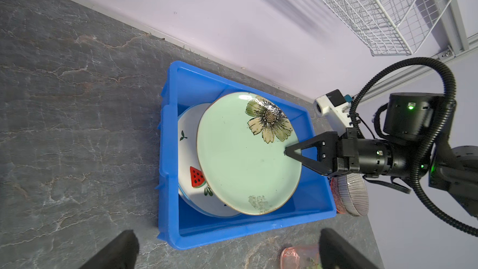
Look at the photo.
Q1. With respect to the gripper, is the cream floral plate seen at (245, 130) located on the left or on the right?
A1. I'm going with right.

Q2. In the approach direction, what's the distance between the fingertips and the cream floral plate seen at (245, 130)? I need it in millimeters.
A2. Close to 243 mm.

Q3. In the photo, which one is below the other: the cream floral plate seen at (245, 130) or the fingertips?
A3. In the photo, the fingertips are below the cream floral plate seen at (245, 130).

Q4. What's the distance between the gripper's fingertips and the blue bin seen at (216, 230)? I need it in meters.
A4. Looks like 0.152 m.

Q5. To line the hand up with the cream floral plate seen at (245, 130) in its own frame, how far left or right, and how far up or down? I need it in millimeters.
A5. Move 42 mm to the right and 54 mm down.

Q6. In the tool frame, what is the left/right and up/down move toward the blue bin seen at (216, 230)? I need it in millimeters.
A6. The sideways and vertical offset from the gripper's axis to the blue bin seen at (216, 230) is 8 mm to the left and 117 mm down.

